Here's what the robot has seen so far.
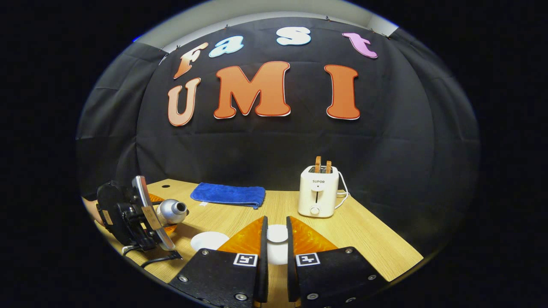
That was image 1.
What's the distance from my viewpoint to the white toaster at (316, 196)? Approximately 39.0 centimetres.
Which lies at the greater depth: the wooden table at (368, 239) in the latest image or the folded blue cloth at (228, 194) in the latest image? The folded blue cloth.
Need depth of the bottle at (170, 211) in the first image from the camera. Approximately 20.1 centimetres.
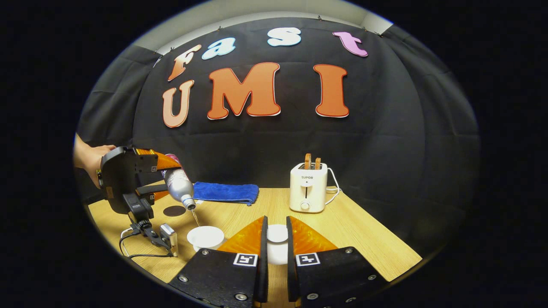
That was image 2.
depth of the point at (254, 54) Approximately 52.9 centimetres.
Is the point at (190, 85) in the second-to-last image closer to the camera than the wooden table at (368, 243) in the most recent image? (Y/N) N.
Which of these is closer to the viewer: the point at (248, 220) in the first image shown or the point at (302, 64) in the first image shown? The point at (248, 220) in the first image shown.
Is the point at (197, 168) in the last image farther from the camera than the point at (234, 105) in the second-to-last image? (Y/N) Y.
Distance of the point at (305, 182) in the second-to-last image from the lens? Approximately 41.1 centimetres.
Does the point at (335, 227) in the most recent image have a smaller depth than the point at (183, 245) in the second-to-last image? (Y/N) N.
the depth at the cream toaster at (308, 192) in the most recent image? Approximately 41.4 centimetres.
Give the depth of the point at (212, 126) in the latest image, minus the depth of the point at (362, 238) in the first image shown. 40.2 centimetres.
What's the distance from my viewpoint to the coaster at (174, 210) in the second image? Approximately 40.0 centimetres.
